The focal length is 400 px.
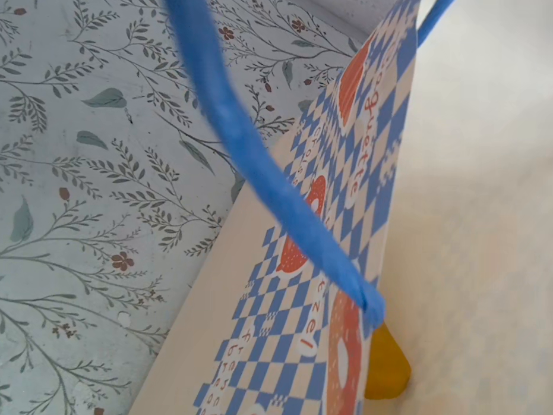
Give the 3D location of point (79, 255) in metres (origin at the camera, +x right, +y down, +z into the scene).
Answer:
(-0.143, 0.036, 0.332)

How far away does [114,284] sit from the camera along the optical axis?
332 millimetres

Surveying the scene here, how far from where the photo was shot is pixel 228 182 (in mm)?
395

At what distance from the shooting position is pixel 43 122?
14.13 inches

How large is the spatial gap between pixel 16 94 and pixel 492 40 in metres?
0.347

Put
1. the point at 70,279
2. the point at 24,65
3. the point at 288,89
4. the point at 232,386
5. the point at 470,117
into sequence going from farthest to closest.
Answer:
the point at 288,89
the point at 24,65
the point at 70,279
the point at 470,117
the point at 232,386

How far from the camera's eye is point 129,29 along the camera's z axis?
415 millimetres

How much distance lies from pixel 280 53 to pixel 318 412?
42.8 cm

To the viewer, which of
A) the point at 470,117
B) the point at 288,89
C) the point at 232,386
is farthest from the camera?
the point at 288,89

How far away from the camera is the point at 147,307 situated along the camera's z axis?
1.094ft

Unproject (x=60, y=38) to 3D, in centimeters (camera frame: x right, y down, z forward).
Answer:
(-17.4, -13.0, 38.9)

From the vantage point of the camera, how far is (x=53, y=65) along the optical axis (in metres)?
0.379

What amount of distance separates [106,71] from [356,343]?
0.371m

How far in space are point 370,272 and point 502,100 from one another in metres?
0.172

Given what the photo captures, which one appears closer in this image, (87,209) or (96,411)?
(96,411)

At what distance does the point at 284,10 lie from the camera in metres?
0.496

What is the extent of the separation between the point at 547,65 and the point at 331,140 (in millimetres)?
134

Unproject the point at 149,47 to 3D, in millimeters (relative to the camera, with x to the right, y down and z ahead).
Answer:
(-112, -137, 416)

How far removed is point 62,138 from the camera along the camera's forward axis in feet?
1.179

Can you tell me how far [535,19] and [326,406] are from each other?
0.189 m

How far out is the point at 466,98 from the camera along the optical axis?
0.676ft

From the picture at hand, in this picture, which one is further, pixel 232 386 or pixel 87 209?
pixel 87 209

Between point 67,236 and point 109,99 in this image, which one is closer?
point 67,236
